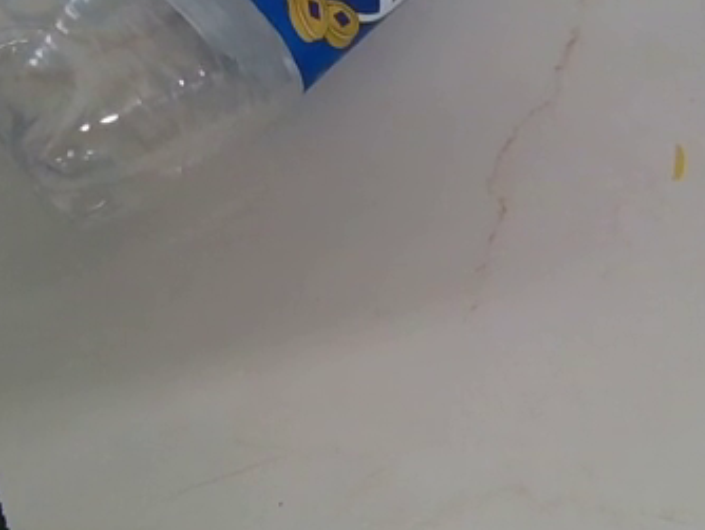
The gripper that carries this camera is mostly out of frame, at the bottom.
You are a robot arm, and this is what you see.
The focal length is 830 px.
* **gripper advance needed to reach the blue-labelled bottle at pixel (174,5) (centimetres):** 12.7
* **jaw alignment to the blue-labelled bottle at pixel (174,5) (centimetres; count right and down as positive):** (-5.4, -3.2)
